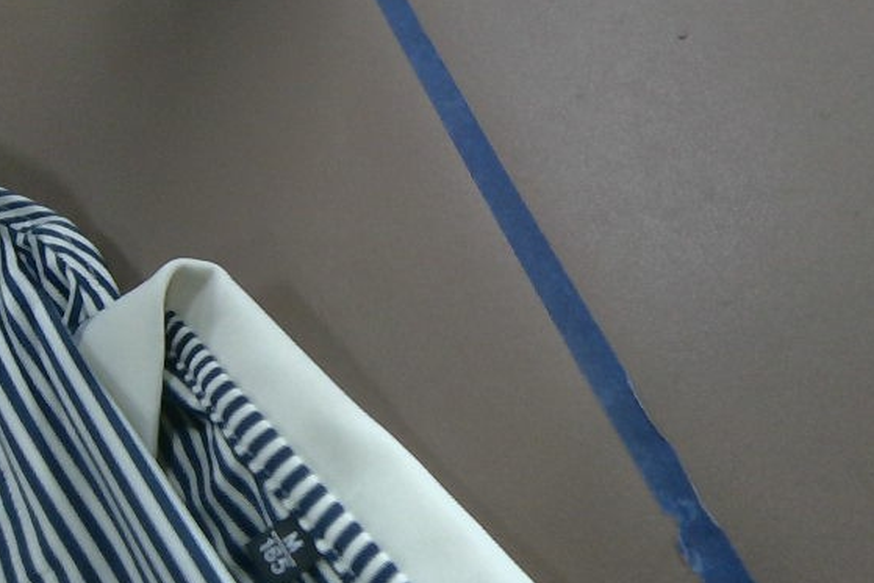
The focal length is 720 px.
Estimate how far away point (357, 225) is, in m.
0.23
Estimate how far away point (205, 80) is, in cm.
27.2
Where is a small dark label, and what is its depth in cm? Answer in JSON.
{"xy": [285, 552], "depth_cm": 17.5}
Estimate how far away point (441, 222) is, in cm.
22.1
